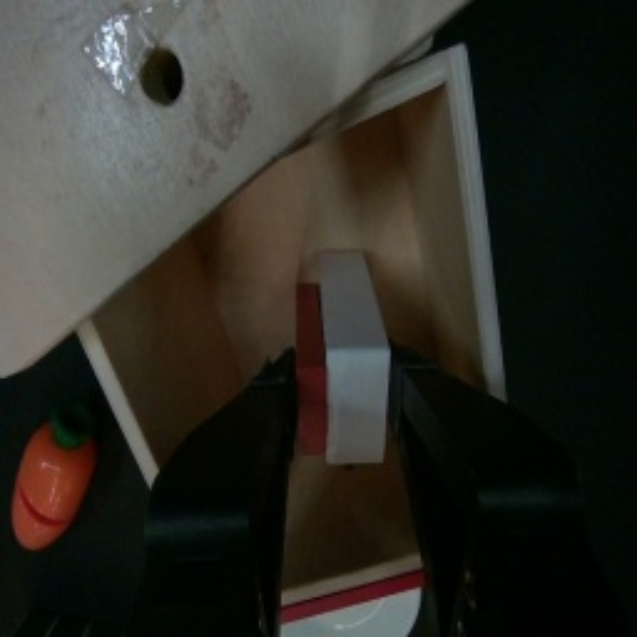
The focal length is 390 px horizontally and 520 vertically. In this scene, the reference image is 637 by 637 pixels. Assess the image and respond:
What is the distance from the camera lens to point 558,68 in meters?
0.17

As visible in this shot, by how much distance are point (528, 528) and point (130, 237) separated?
0.09m

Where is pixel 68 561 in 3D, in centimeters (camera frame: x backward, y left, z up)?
(-25.6, 16.7, -12.1)

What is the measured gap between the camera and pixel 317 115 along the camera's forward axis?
0.264 ft

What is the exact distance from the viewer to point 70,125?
0.08 metres

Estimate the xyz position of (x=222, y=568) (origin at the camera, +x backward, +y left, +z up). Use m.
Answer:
(-0.069, 0.017, -0.034)

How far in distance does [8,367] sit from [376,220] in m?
0.14

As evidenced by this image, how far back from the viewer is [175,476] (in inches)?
2.91

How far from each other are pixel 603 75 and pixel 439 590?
0.581ft

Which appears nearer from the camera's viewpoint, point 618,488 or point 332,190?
point 332,190

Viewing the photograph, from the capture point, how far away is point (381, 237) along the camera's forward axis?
184 millimetres

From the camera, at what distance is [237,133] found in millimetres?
82

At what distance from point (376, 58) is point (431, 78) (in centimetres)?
1.7

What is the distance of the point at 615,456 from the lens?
21.5 cm

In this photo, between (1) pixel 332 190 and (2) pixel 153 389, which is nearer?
(2) pixel 153 389

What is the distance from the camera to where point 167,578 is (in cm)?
6.8

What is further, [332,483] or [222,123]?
[332,483]

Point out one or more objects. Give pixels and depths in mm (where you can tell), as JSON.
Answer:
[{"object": "open wooden box", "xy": [424, 225]}, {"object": "salmon sushi", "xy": [347, 374], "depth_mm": 117}]
